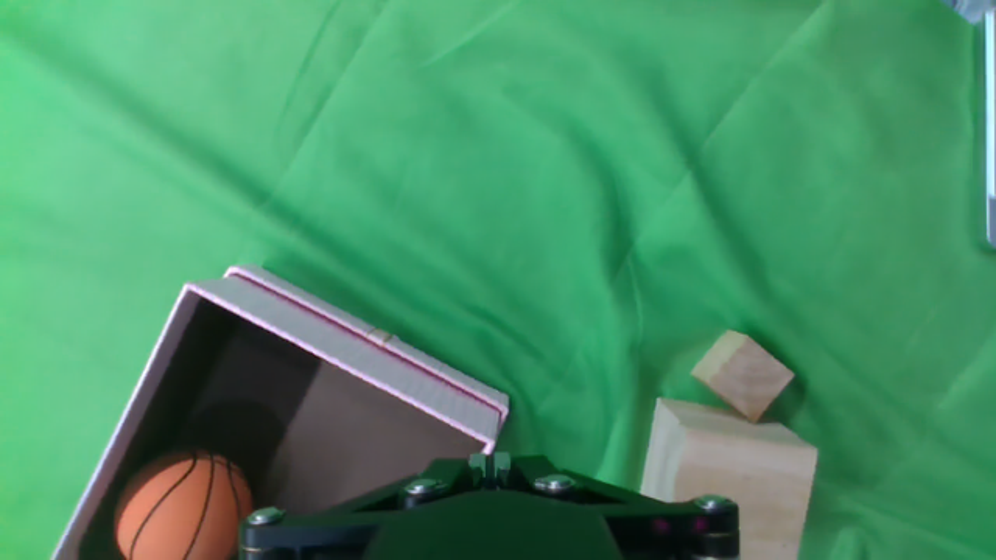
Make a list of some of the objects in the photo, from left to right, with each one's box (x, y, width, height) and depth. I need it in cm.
gray storage box: [54, 268, 455, 292], 36.7 cm
orange basketball: [115, 451, 137, 109], 31.4 cm
wooden block: [641, 398, 176, 162], 31.6 cm
wooden block: [693, 331, 101, 91], 34.5 cm

